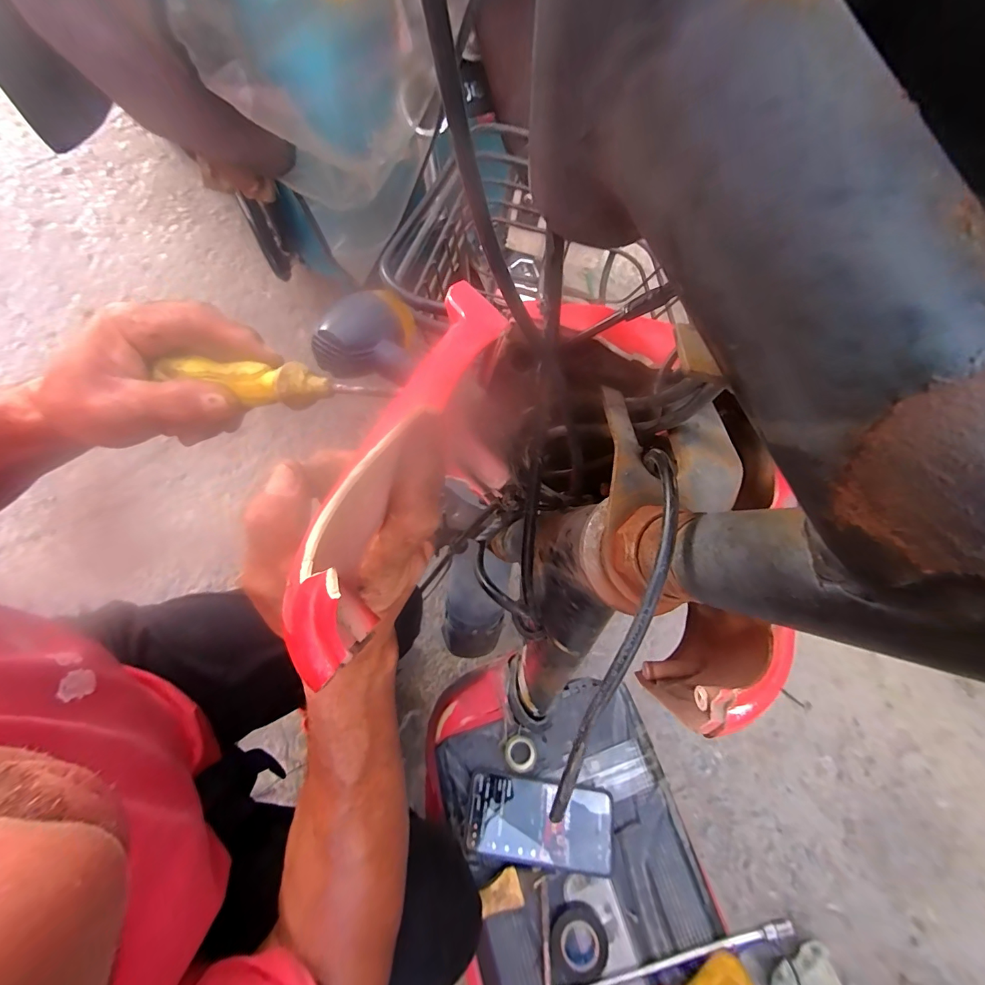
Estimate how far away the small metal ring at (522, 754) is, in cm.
50.4
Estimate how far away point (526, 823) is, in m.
0.47
